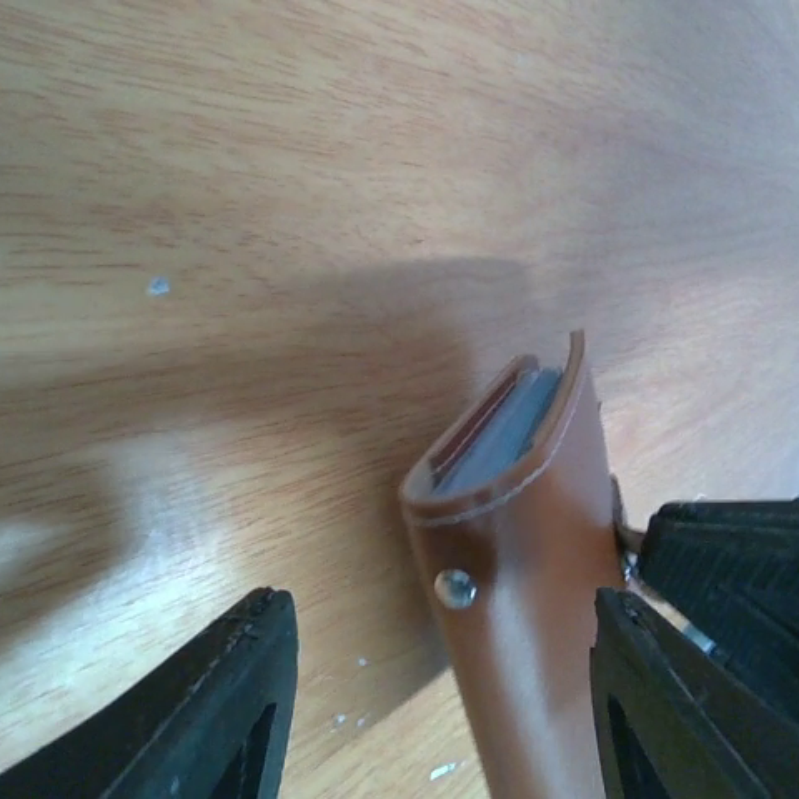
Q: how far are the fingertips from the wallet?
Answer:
2.0 centimeters.
